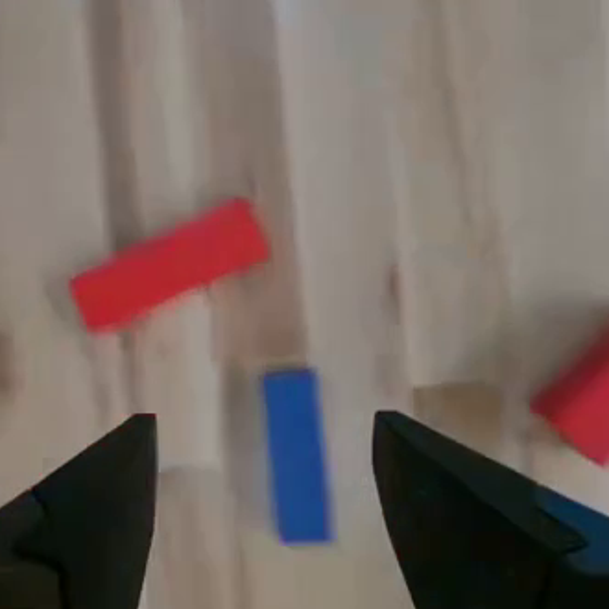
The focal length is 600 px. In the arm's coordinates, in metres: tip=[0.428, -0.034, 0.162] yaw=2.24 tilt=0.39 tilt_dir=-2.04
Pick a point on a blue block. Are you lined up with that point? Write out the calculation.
Blue block: at (288, 386)
Where the gripper would land: (303, 374)
Error right in the image ~ -0.007 m
Error up in the image ~ -0.005 m
Image right, in the arm's axes = (cos(yaw), sin(yaw)) = (cos(2.24), sin(2.24)) = (-0.620, 0.784)
Image up, in the arm's axes = (-sin(yaw), cos(yaw)) = (-0.784, -0.620)
Move = error right * image right + error up * image up = -0.007 * (-0.620, 0.784) + (-0.005) * (-0.784, -0.620) = (0.008, -0.002) m
Target = tip + move = (0.428, -0.034) + (0.008, -0.002) = (0.436, -0.036) m
Length of the move = sqrt(0.008**2 + (-0.002)**2) = 0.008 m
Lined up (within 0.02 m)? 0.008 < 0.02, so yes
